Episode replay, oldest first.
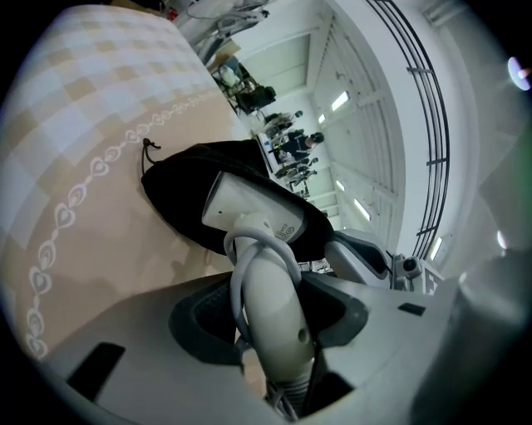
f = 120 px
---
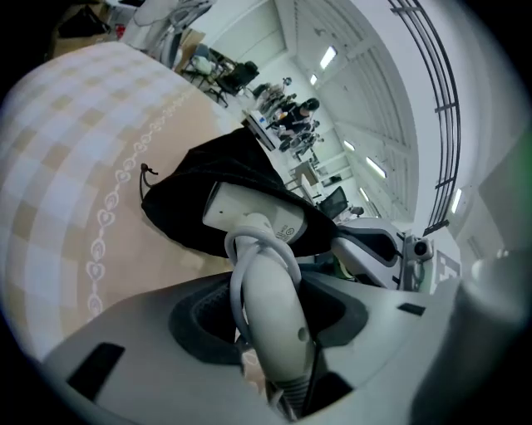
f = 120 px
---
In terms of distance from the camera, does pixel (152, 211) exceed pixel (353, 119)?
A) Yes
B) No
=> B)
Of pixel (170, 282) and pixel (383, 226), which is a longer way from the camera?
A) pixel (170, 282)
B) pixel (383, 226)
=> B)
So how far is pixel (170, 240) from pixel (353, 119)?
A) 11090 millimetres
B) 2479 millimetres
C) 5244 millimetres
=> C)
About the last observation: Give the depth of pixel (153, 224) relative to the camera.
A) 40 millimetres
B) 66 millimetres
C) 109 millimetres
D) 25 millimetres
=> C)
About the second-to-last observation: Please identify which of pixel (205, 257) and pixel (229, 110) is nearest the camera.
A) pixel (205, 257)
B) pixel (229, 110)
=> A)
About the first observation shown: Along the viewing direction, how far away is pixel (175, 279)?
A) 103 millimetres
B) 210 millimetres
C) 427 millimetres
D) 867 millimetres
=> A)
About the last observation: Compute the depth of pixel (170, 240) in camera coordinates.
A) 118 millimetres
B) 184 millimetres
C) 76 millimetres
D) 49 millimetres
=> A)
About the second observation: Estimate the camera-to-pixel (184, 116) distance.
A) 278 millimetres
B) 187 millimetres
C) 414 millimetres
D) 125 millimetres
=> B)
